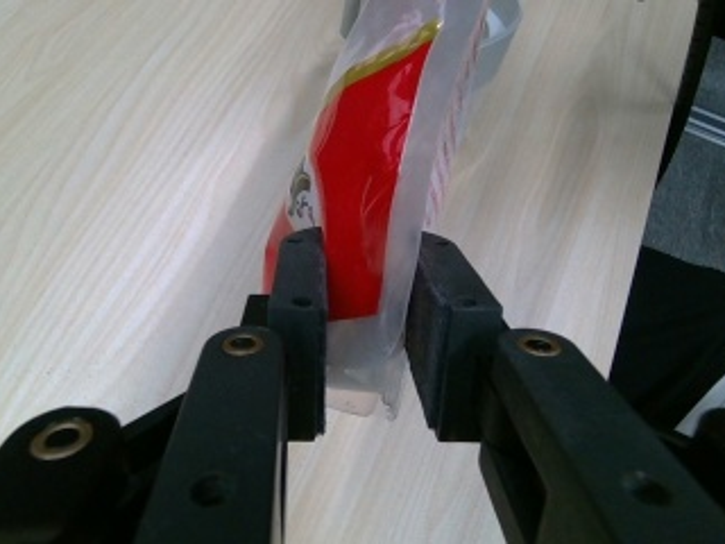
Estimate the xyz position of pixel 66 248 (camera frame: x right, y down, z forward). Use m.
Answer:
(-0.180, -0.014, 0.288)

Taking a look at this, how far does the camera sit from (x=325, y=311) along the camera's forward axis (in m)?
0.085

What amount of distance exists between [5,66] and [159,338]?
23.9cm

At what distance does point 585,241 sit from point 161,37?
1.102 ft

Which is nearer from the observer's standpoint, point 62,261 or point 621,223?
point 62,261

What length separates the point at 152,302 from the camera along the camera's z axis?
11.07 inches

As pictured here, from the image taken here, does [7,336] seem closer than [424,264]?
No

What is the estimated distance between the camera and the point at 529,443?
0.219ft

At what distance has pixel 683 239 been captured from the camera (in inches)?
42.94

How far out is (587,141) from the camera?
14.31 inches

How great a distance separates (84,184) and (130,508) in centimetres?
30.0

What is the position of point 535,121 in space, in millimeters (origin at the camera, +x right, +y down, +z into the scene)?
(126, -110, 366)

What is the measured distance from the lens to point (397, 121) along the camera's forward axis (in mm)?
99

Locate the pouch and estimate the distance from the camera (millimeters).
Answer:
(379, 193), 101 millimeters

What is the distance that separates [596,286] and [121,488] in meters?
0.315

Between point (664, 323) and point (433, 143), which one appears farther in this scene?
point (664, 323)

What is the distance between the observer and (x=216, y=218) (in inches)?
12.07

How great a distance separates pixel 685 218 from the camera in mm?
1113
